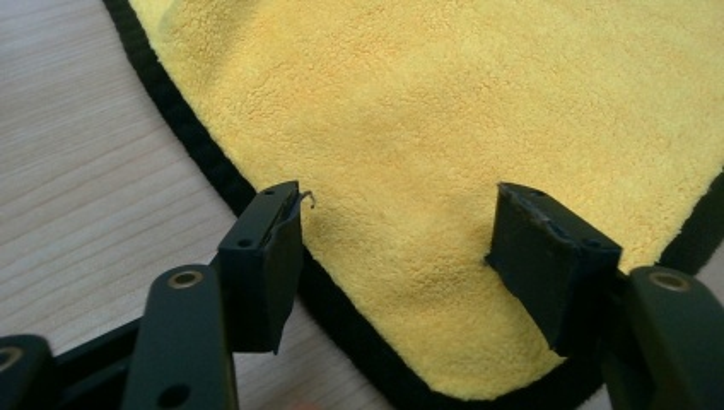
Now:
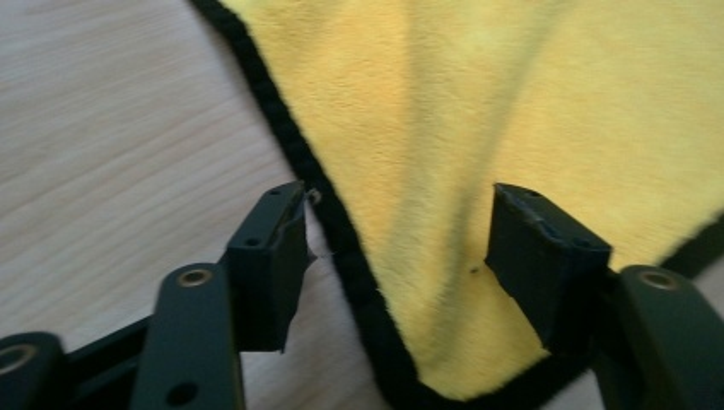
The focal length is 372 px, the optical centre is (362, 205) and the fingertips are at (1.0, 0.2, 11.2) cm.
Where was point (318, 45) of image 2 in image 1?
[231, 55]
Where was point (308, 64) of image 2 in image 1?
[221, 78]
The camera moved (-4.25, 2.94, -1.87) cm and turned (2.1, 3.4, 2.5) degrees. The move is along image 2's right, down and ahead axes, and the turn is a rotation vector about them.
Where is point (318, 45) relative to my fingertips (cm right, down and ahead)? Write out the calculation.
In image 1: (231, 55)
Lens distortion: small
Without the rotation = (231, 55) rotated by (-2.1, -3.4, -2.5) degrees = (201, 74)
Disparity in x = 201 − 318 = -117 px
Pixels from centre = 201 − 362 = -161 px
Depth = (focal length × move right − pixels from centre × move ahead) / disparity = (372 × (-4.25) − (-161) × (-1.87)) / (-117) = (-1581 − 301.07) / (-117) = -1882.07 / (-117) = 16.1 cm
Right of the camera = (x − centre x) × depth / focal length = (318 − 362) × 16.1 / 372 = -1.9 cm
Down from the camera = (y − centre y) × depth / focal length = (45 − 205) × 16.1 / 372 = -6.9 cm
From the fingertips = (right, down, depth) − fingertips = (-1.9, -6.9, 16.1) − (1.0, 0.2, 11.2) = (-2.9, -7.1, 4.9) cm
Between the fingers? no
